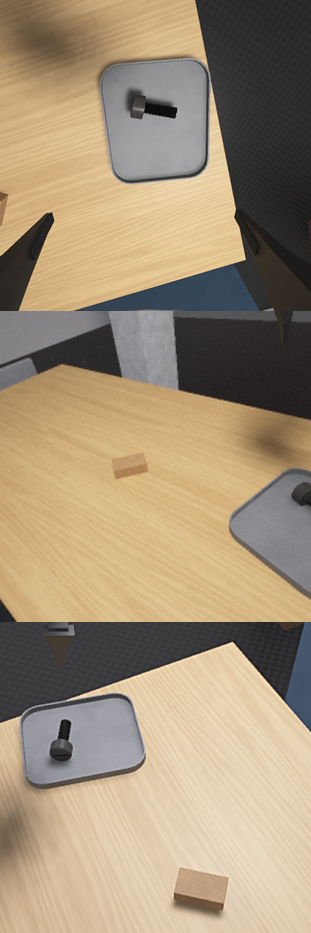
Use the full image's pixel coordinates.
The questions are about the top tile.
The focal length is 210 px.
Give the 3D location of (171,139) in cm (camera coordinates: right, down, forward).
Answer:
(2.8, -2.9, 38.4)

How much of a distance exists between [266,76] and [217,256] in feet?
3.564

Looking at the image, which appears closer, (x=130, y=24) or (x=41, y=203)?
(x=130, y=24)

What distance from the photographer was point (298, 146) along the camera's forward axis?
4.486 feet

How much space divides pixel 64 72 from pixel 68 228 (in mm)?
299

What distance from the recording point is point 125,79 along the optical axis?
0.341 meters

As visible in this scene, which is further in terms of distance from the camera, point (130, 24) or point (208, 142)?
point (208, 142)

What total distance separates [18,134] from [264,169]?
4.607 ft

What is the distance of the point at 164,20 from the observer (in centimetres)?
32.3

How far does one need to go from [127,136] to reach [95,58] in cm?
13.5

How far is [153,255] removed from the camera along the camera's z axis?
0.471 metres

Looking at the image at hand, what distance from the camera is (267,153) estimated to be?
4.464 feet

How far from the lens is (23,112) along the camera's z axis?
1.124 ft

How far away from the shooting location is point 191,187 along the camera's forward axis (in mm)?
424

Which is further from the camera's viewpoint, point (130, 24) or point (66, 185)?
point (66, 185)

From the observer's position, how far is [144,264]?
47.7cm

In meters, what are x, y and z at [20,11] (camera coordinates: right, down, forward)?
(-0.196, -0.209, 0.297)

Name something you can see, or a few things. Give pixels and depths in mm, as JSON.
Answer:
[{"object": "tray", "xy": [152, 135], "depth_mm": 377}, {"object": "bolt", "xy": [150, 108], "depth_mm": 334}]
